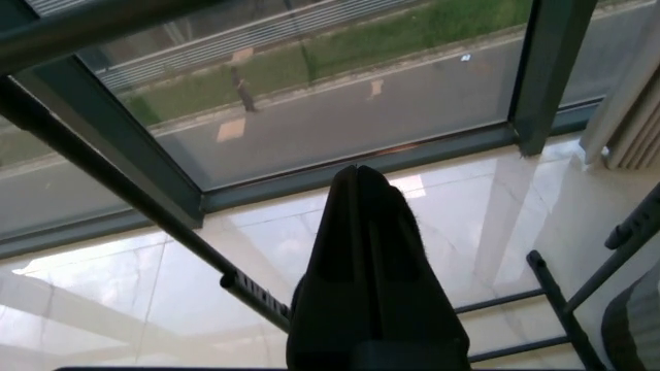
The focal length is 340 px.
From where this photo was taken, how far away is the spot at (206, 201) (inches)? roughly 59.4 in
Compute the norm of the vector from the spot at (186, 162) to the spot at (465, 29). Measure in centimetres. roughly 114.7 cm
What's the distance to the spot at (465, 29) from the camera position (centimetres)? roughly 103.9 cm
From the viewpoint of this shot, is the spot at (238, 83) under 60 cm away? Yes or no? no
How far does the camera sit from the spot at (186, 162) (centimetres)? roughly 139.5 cm
